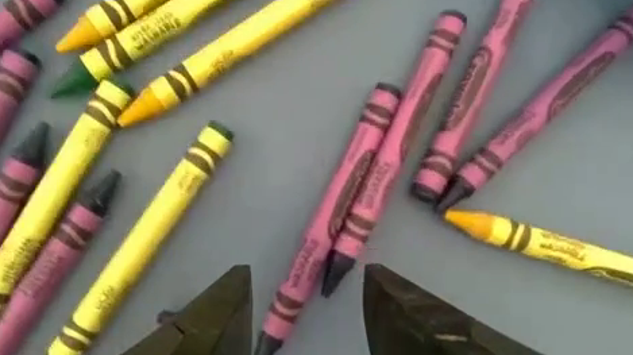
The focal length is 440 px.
Q1. Would a right-to-left scan of this photo reach the pink crayon near (628, 29) before the yellow-orange crayon near (286, 4)?
A1. Yes.

Q2. With pixel x growing to the right, is the x of the yellow-orange crayon near (286, 4) minus the x of the pink crayon near (628, 29) positive or negative?
A2. Negative.

Q3. When adding a border on one side to centre the yellow wax crayon near (196, 166), which side is left without a border, right or left?
A3. Right.

Q4. If the picture loses rows of pixels from its bottom, does the yellow wax crayon near (196, 166) outlast the pink crayon near (628, 29)?
A4. No.

Q5. A scanner reads this picture one horizontal line at a time, beginning with the top line. Which of the yellow wax crayon near (196, 166) or the yellow-orange crayon near (286, 4) does it reach first?
A5. The yellow-orange crayon.

